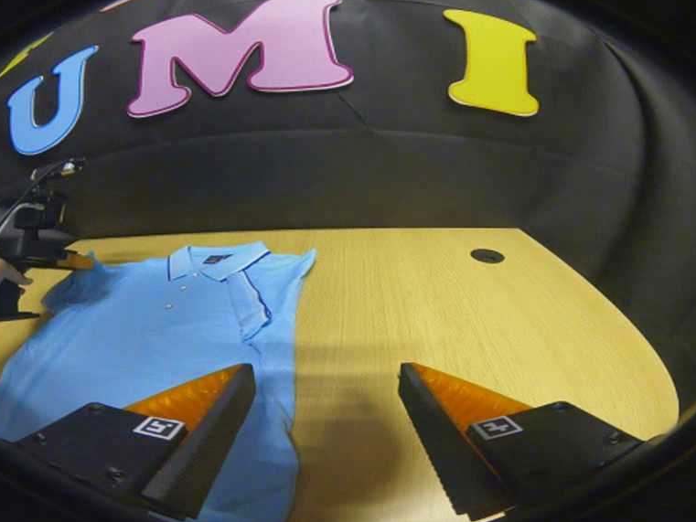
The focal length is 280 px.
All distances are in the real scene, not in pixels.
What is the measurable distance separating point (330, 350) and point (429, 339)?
100 mm

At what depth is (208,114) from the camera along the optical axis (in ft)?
1.15

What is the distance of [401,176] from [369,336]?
33.5 cm

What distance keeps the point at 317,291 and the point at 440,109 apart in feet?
1.25

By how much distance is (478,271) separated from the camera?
38.2 cm

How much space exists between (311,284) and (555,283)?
382 mm

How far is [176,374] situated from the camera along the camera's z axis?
207 mm

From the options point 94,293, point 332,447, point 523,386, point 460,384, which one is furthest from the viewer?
point 94,293

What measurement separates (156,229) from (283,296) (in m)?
0.45

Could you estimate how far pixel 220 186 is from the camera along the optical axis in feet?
1.55

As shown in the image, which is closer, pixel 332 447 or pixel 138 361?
pixel 332 447

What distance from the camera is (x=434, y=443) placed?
84 mm

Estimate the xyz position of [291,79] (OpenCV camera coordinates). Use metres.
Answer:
(-0.078, -0.318, 0.322)

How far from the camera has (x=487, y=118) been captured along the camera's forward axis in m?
0.36

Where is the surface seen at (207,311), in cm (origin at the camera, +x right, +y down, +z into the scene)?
(-17.4, 7.0, 30.7)

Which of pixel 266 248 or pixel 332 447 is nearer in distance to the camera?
pixel 332 447

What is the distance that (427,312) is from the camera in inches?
11.87

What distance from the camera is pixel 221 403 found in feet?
0.30

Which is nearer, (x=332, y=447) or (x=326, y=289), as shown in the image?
(x=332, y=447)

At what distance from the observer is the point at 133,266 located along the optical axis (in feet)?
1.33

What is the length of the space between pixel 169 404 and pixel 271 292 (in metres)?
0.26

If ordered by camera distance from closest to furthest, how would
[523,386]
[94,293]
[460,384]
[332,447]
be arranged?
[460,384] < [332,447] < [523,386] < [94,293]

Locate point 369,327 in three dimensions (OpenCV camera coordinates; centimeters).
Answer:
(2.4, 7.8, 28.2)
